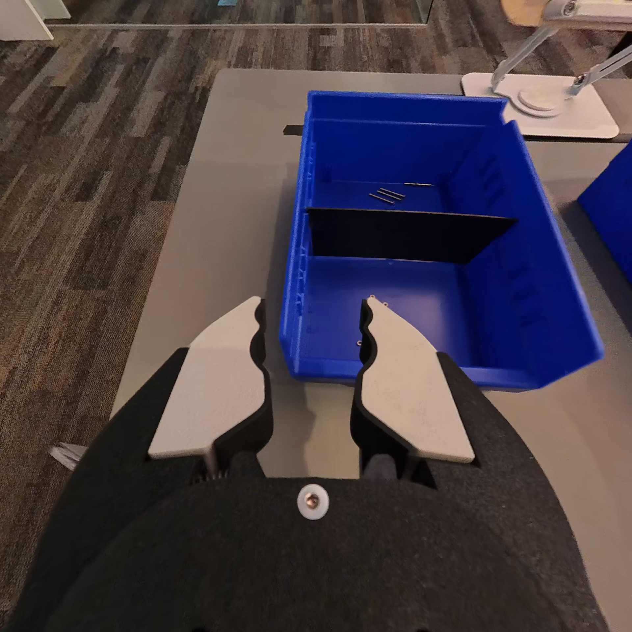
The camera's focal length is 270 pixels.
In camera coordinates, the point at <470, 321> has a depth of 289 millimetres.
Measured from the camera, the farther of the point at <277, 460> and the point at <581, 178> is the point at <581, 178>.
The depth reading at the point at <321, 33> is 1977 millimetres.
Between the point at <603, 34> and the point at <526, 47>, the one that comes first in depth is the point at <526, 47>.
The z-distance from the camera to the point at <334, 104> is 289 millimetres.
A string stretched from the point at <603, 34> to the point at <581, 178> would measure 2966 millimetres.
